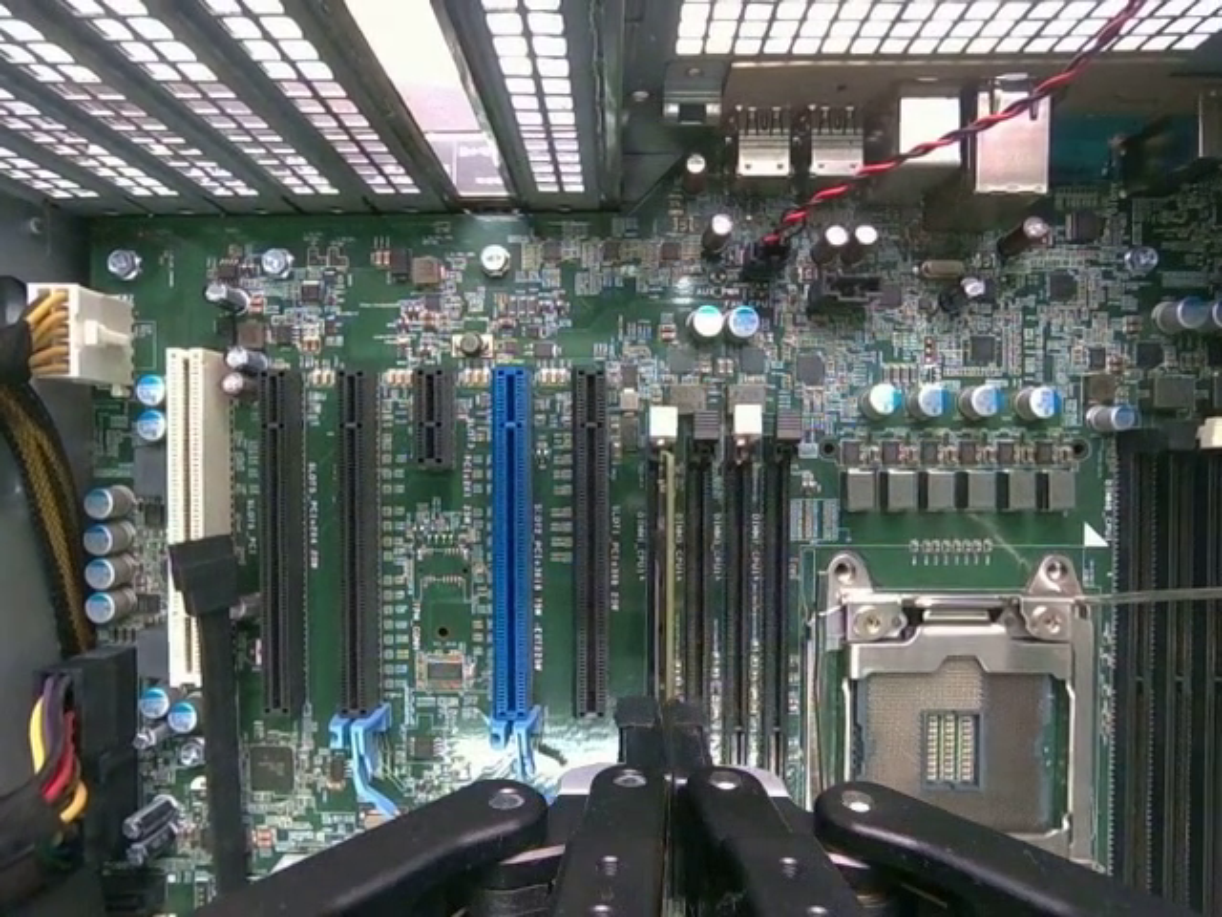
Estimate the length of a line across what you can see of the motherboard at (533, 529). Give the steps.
Actual span ≈ 26.7 cm
Edges: (137, 531), (1115, 527)
Span in pixels = √((1115 − 137)² + (531 − 527)²) = 978 px
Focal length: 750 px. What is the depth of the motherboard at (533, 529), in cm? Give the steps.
Distance from the camera = focal length × actual span / span in pixels = 750 × 26.7 / 978 = 20.5 cm
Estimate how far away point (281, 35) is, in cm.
11.8
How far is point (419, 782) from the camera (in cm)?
20.5
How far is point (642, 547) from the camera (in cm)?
20.3
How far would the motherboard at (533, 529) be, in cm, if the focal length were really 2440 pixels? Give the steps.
Distance from the camera = focal length × actual span / span in pixels = 2440 × 26.7 / 978 = 66.6 cm
